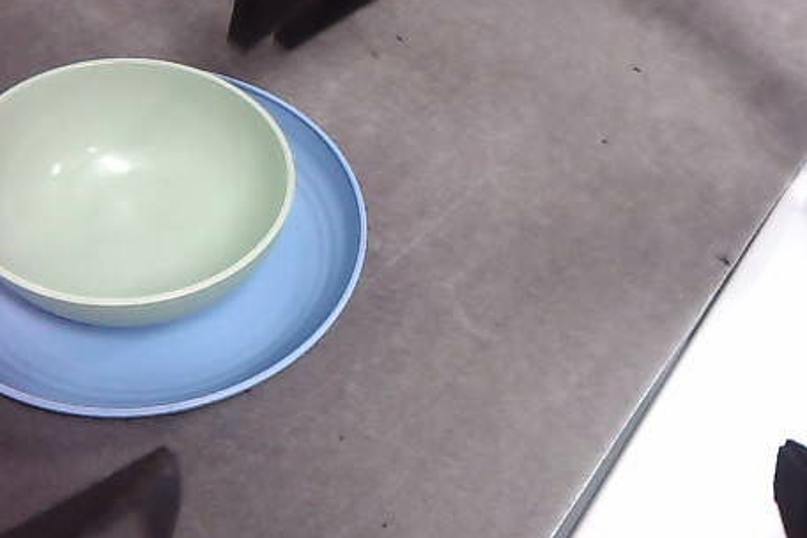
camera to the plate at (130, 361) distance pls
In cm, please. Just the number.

35.9

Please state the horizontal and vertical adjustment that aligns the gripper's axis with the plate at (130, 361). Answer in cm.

left: 15.7, down: 9.1

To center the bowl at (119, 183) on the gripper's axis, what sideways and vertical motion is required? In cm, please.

left: 18.5, down: 3.0

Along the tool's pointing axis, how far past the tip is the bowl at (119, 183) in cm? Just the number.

29.7

